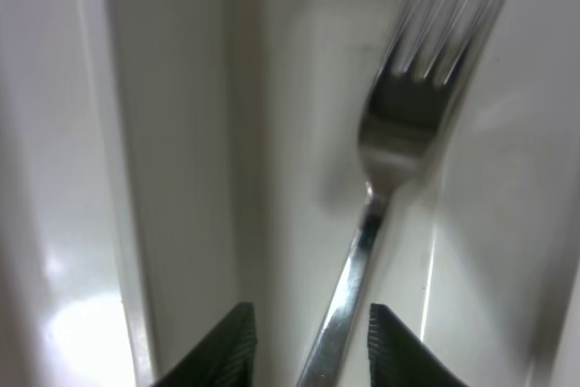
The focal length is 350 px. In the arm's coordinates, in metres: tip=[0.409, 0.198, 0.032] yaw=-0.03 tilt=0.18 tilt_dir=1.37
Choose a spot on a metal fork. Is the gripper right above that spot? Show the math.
Metal fork: pixel (414, 86)
Spot straight below the gripper: (304, 260)
Error right in the picture: about 0.035 m
Error up in the picture: about 0.062 m
Picture right, in the arm's axes = (cos(yaw), sin(yaw)) = (cos(-0.03), sin(-0.03)) = (1.000, -0.030)
Picture up, in the arm's axes = (-sin(yaw), cos(yaw)) = (0.030, 1.000)
Move = error right * picture right + error up * picture up = 0.035 * (1.000, -0.030) + 0.062 * (0.030, 1.000) = (0.037, 0.061) m
Goal = tip + move = (0.409, 0.198) + (0.037, 0.061) = (0.446, 0.259) m
Length of the move = sqrt(0.037^2 + 0.061^2) = 0.071 m
Lined up (within 0.02 m)? 0.071 >= 0.02, so no
